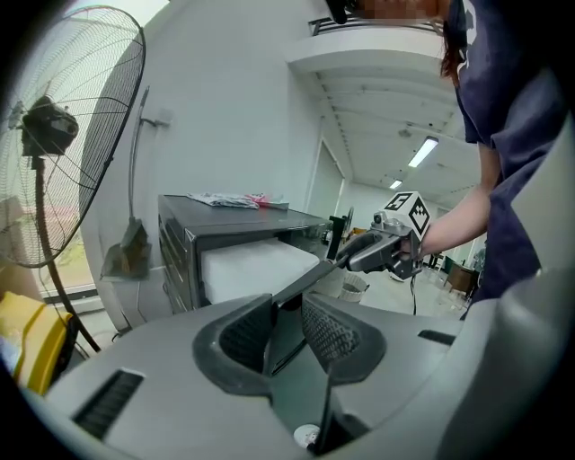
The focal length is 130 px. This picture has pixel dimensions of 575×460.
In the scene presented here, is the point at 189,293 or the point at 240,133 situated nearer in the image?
the point at 189,293

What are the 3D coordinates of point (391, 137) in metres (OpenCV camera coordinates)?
(2.288, -1.923, 2.160)

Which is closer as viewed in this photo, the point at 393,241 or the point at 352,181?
the point at 393,241

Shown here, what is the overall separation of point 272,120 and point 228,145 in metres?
0.596

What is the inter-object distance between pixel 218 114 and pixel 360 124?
287.7 centimetres

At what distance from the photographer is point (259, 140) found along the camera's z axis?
43.08 inches

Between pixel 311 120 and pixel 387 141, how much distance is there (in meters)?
2.088

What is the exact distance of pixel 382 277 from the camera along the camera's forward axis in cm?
262.0

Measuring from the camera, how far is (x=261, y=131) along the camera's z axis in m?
1.081

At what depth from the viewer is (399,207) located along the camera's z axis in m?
0.208

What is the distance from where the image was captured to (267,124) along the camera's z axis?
1.101 metres

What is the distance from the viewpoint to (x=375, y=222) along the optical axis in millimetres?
262

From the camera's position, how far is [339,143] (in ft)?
9.947

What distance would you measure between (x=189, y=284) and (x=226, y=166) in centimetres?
95.6

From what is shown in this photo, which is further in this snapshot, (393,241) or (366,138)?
(366,138)

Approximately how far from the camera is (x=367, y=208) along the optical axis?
4759mm

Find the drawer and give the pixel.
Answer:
(256, 270)

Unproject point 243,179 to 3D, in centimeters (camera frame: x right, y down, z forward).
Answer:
(-35.2, -39.8, 109.3)
